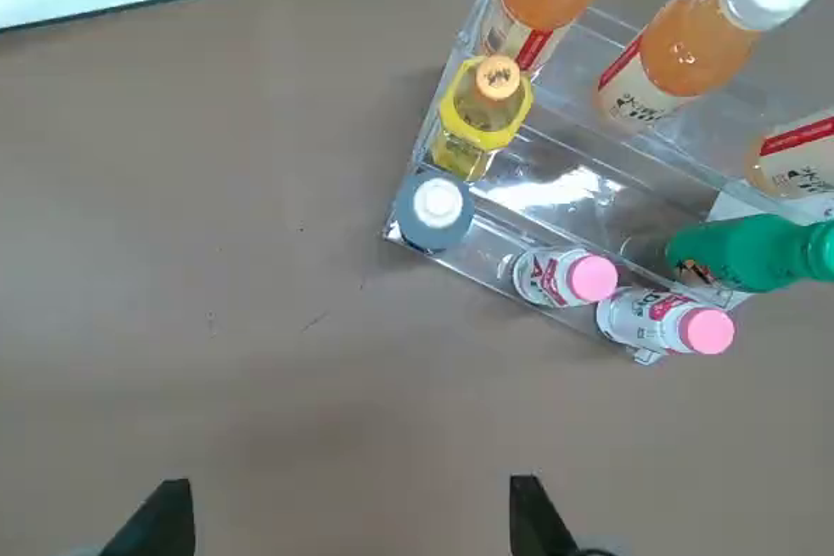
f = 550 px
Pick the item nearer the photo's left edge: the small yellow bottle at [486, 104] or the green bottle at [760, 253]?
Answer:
the small yellow bottle
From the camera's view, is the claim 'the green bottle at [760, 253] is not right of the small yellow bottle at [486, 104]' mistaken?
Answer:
yes
